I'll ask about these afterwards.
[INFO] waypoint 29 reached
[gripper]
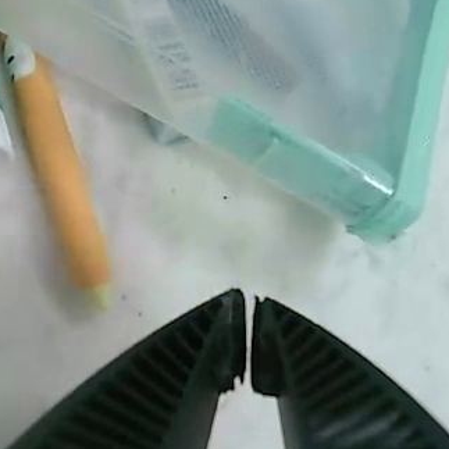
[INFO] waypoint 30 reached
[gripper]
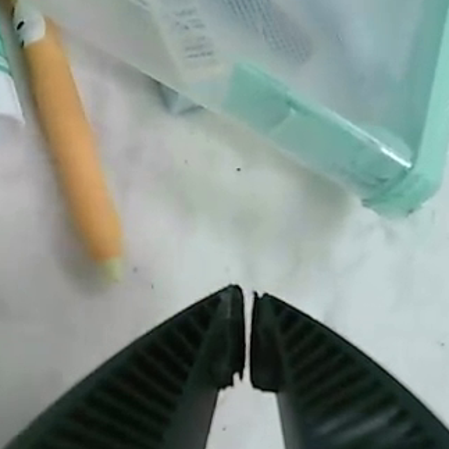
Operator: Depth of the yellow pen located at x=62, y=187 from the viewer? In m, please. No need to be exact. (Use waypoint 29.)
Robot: The camera is 0.16 m from the yellow pen located at x=62, y=187.
